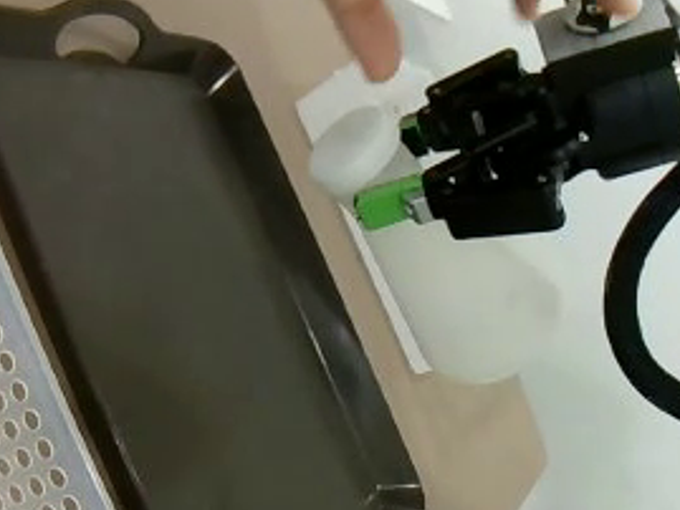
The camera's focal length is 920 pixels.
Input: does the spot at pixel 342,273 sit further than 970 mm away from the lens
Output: no
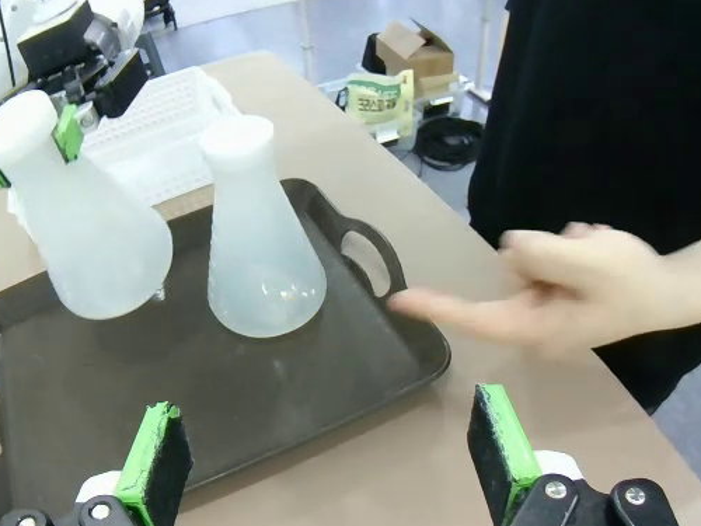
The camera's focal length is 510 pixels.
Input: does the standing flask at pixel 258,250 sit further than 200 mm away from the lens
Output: yes
